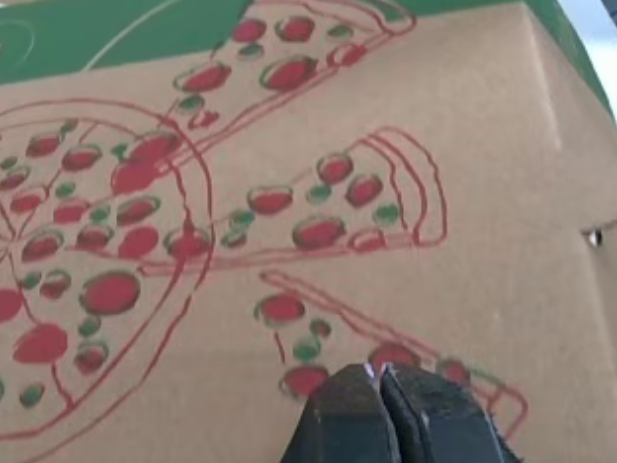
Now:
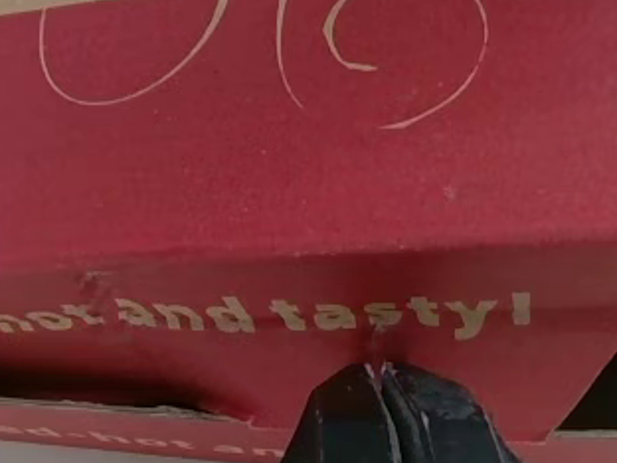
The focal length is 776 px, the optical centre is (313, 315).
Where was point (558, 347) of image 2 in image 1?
out of view
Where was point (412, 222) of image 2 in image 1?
out of view
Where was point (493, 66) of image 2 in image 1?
out of view
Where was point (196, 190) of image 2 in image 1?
out of view
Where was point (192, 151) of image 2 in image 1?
out of view
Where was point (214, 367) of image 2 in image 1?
out of view
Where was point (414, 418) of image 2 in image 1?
on the gripper
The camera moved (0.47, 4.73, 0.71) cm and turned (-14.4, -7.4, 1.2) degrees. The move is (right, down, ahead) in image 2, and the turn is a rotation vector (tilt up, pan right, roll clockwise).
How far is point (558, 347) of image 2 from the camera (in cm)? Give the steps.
In image 1: out of view, so can't triangulate
Depth ≈ 9.6 cm
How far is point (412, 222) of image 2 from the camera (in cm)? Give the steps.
In image 1: out of view, so can't triangulate
Depth ≈ 8.0 cm
